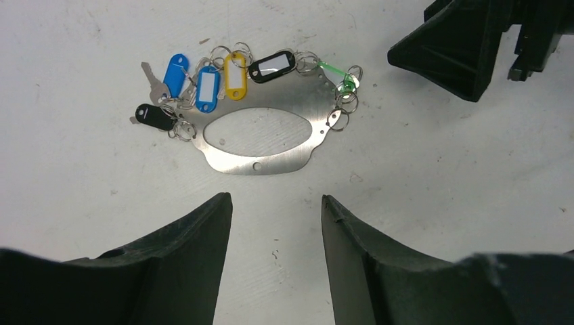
Toward the bare silver key at (x=160, y=91): must the black-tagged key at (x=271, y=67) shift left or right in the frame?
1) left 2) right
=> 1
Considering only width, is the black-tagged key at (x=271, y=67) too wide to pass between fingers opened to 2 inches?
1) Yes 2) No
=> 2
